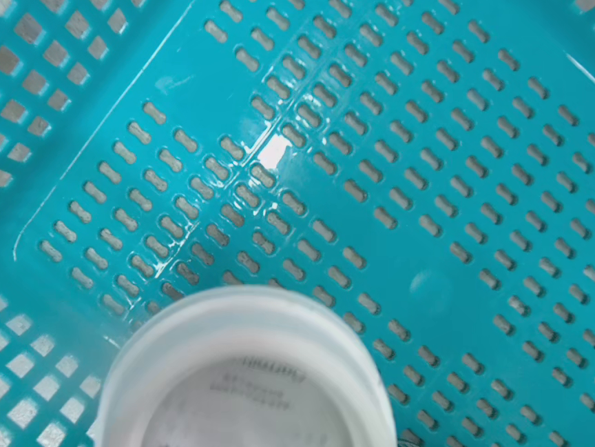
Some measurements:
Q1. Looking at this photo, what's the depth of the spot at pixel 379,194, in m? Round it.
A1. 0.19 meters

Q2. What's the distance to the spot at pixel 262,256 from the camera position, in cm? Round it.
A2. 18 centimeters

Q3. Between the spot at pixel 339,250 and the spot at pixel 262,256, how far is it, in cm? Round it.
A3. 3 centimeters

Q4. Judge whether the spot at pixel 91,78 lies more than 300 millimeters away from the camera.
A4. no

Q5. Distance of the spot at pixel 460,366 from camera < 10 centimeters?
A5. no

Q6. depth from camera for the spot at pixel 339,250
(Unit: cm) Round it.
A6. 19 centimeters

